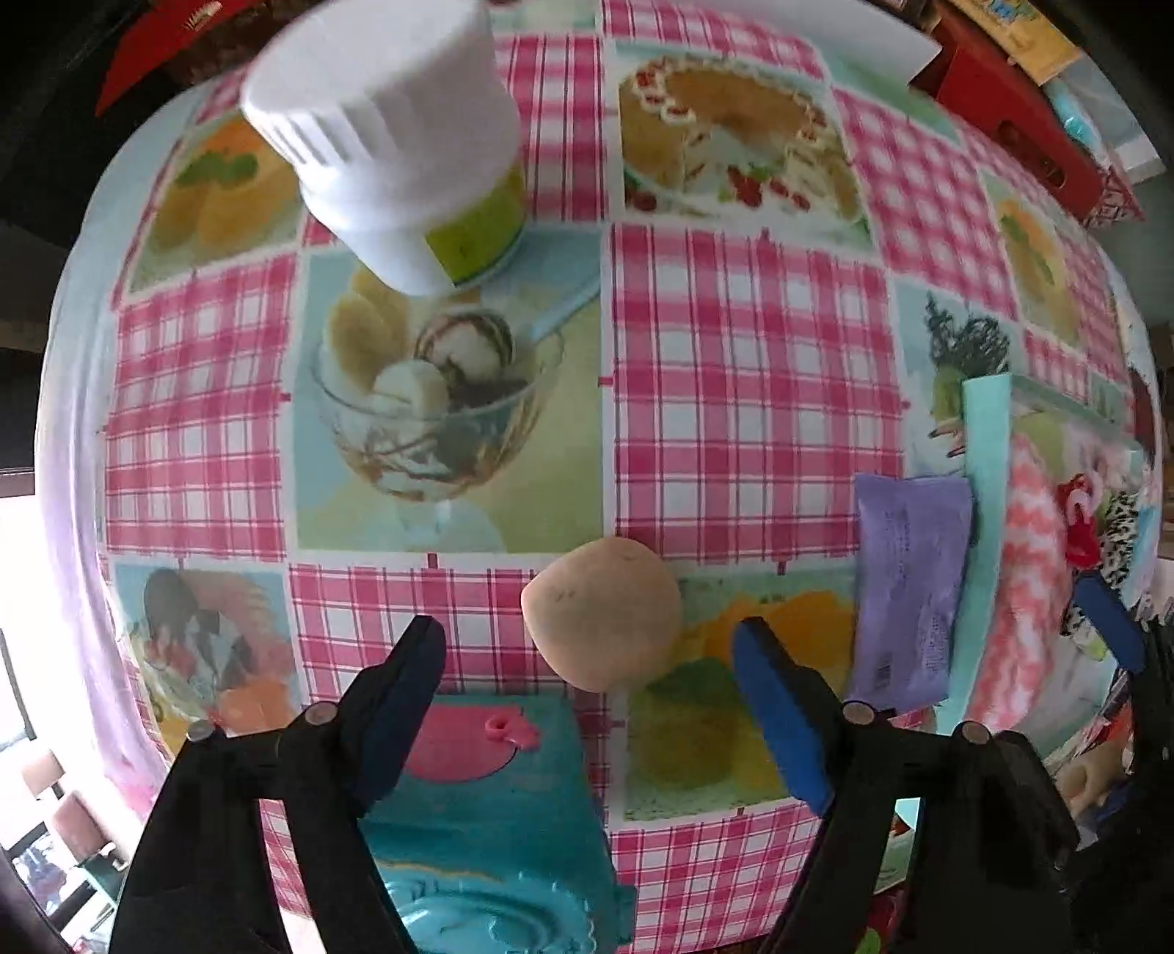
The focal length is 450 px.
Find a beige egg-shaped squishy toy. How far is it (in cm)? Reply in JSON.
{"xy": [601, 614], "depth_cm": 13.4}
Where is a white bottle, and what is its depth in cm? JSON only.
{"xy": [385, 183], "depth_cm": 6.8}
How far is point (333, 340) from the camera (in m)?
0.138
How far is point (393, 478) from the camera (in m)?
0.144
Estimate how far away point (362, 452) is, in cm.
14.2
